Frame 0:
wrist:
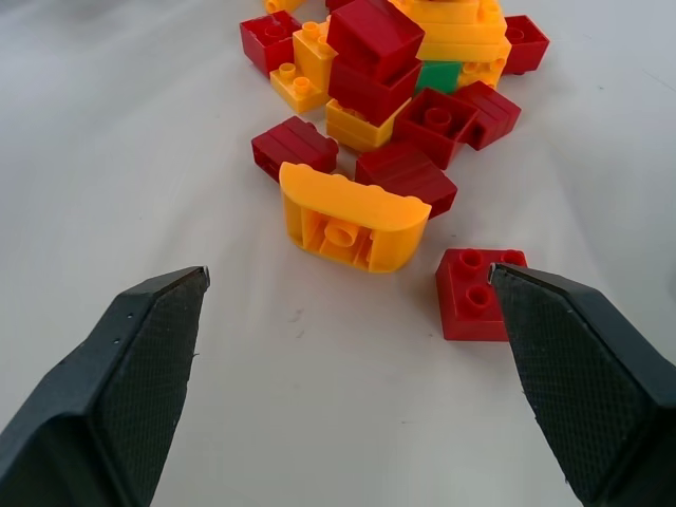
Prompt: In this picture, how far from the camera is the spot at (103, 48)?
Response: 25.5 centimetres

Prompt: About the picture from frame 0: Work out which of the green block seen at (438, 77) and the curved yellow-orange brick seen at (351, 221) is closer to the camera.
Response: the curved yellow-orange brick

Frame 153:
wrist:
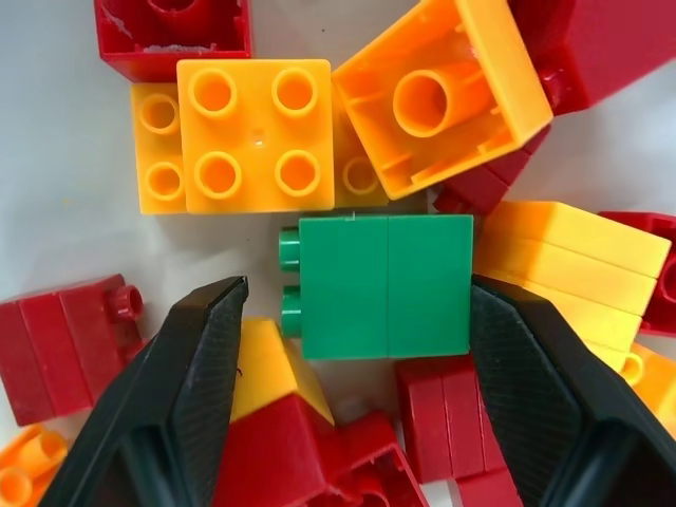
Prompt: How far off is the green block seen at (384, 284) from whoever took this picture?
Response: 9.3 centimetres

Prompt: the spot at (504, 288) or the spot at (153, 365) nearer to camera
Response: the spot at (153, 365)

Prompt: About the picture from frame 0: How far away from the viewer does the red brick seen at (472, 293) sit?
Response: 14.9 centimetres

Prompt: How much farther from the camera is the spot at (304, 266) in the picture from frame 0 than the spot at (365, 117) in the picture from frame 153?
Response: 8.4 centimetres

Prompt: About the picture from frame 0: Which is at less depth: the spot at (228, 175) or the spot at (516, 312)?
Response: the spot at (516, 312)

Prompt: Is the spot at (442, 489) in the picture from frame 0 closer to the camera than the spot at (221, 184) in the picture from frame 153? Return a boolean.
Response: false

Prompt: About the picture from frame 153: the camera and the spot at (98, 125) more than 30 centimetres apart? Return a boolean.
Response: false

